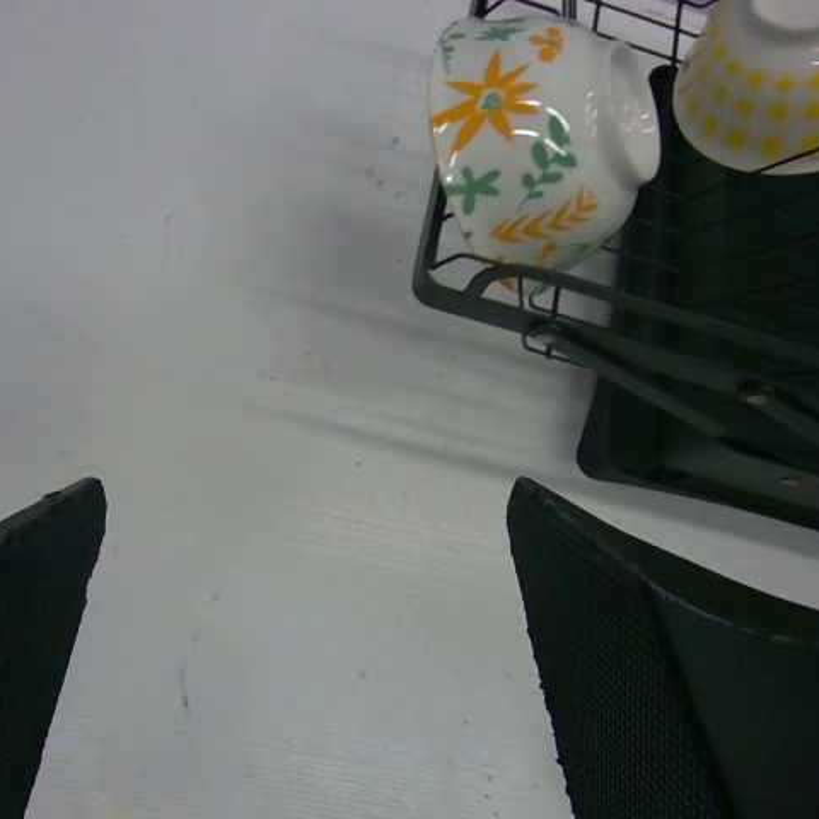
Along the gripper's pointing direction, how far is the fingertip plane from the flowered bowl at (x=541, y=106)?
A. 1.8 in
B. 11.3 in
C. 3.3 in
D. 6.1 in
D
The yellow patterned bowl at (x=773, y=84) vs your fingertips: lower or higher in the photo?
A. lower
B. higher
B
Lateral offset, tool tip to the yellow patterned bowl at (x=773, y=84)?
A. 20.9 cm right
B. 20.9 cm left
A
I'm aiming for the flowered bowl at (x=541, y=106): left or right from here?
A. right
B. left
A
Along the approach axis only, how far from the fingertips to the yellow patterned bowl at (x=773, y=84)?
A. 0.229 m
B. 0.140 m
A
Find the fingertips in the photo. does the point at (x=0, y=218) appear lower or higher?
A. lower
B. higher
B
